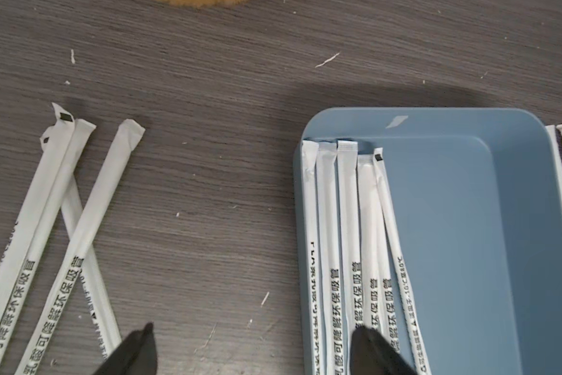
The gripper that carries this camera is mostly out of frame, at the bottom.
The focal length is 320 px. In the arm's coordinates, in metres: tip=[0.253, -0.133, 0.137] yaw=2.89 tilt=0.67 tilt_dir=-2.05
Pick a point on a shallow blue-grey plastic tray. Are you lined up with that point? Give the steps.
Shallow blue-grey plastic tray: at (470, 165)
Where the gripper would land if lowered straight down: (211, 285)
Offset right in the image ~ 0.203 m
Offset up in the image ~ 0.080 m
Image right, in the arm's axes = (cos(yaw), sin(yaw)) = (cos(2.89), sin(2.89)) = (-0.969, 0.249)
Image up, in the arm's axes = (-sin(yaw), cos(yaw)) = (-0.249, -0.969)
Move = offset right * image right + offset up * image up = 0.203 * (-0.969, 0.249) + 0.080 * (-0.249, -0.969) = (-0.217, -0.027) m
Goal = tip + move = (0.253, -0.133) + (-0.217, -0.027) = (0.036, -0.160) m
Length of the move = sqrt((-0.217)**2 + (-0.027)**2) = 0.219 m
Lined up (within 0.02 m)? 0.219 >= 0.02, so no
